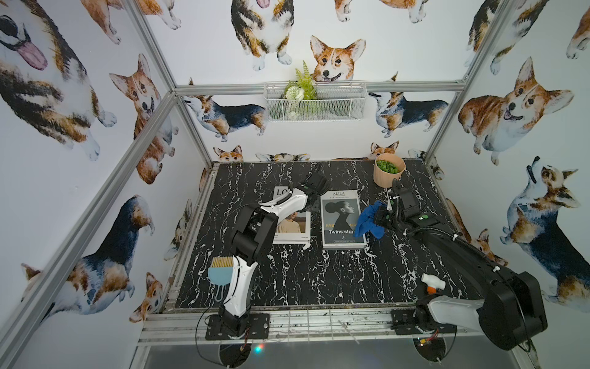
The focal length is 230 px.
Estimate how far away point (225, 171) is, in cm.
122.1
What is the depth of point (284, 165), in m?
1.228
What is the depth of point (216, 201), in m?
1.084
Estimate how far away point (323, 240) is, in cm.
91.1
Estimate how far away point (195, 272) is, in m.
0.874
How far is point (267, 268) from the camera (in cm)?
88.2
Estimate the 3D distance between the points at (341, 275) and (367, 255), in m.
0.134
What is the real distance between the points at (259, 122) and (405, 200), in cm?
74.8
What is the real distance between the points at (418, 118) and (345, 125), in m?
0.347
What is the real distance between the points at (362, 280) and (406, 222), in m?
0.340
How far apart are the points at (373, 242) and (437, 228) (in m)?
0.402
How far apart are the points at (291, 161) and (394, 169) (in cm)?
53.9
